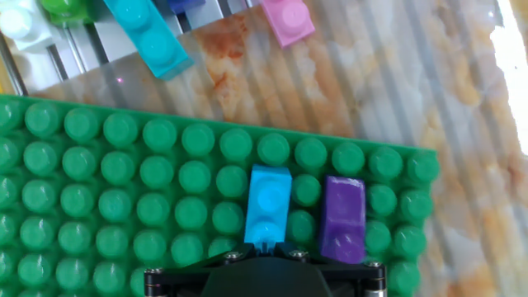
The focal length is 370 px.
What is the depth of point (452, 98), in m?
0.354
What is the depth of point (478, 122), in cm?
35.7
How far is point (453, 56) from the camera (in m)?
0.350
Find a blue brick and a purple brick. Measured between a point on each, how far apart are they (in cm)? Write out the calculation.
Blue brick: at (268, 205), depth ≈ 28.7 cm
Purple brick: at (342, 219), depth ≈ 29.9 cm
Gap across the image ≈ 6.1 cm
Depth gap = 29.9 - 28.7 = 1.2 cm
Straight-line distance = sqrt(gap across the image^2 + depth gap^2) = sqrt(6.1^2 + 1.2^2) = 6.2 cm
